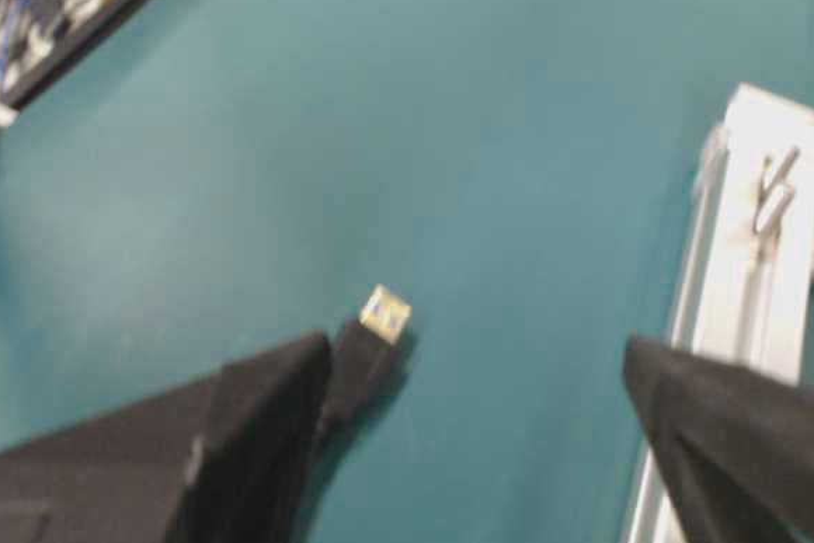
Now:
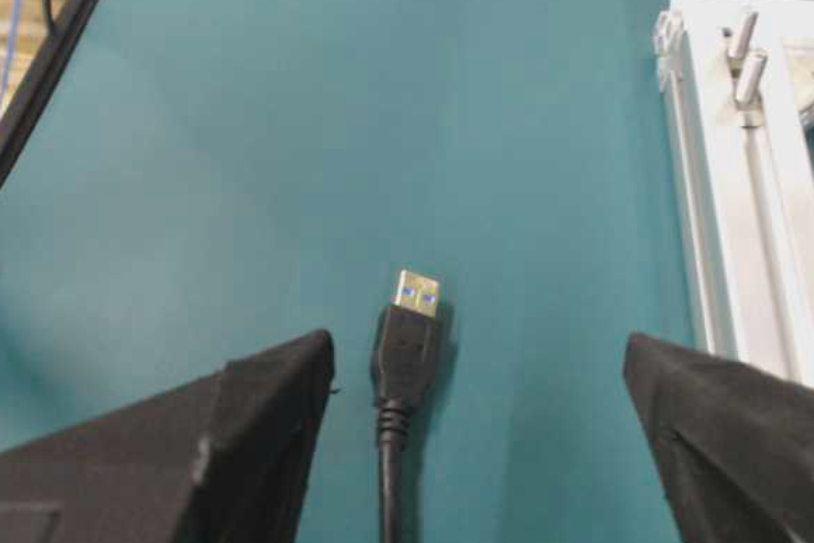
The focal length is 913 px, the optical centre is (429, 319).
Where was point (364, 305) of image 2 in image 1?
[333, 311]
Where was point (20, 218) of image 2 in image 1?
[46, 132]
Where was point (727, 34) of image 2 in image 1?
[767, 163]
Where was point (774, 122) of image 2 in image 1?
[783, 260]
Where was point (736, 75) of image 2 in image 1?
[761, 202]
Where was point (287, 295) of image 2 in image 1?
[264, 279]
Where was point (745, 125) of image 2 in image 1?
[757, 256]
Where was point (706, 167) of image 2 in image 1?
[702, 282]
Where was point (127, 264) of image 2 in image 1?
[126, 204]
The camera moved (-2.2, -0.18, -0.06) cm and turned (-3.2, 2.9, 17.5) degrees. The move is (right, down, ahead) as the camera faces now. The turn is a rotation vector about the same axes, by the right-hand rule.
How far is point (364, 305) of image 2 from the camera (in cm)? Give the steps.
Same point in image 1: (333, 311)
Lens distortion: small
Corrected for the turn = (333, 311) rotated by (3.2, -2.9, -17.5) degrees = (281, 297)
Shift in x = 281 − 364 = -83 px
Pixels from centre = 281 − 429 = -148 px
Depth = (focal length × move right − pixels from centre × move ahead) ÷ shift = (913 × (-2.2) − (-148) × (-0.06)) ÷ (-83) = (-2008.6 − 8.88) ÷ (-83) = -2017.48 ÷ (-83) = 24.3 cm
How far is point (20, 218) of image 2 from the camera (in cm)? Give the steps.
Same point in image 1: (46, 132)
Lens distortion: small
Corrected for the turn = (46, 132) rotated by (3.2, -2.9, -17.5) degrees = (-61, 210)
Shift in x = -61 − 20 = -81 px
Pixels from centre = -61 − 429 = -490 px
Depth = (focal length × move right − pixels from centre × move ahead) ÷ shift = (913 × (-2.2) − (-490) × (-0.06)) ÷ (-81) = (-2008.6 − 29.4) ÷ (-81) = -2038 ÷ (-81) = 25.2 cm
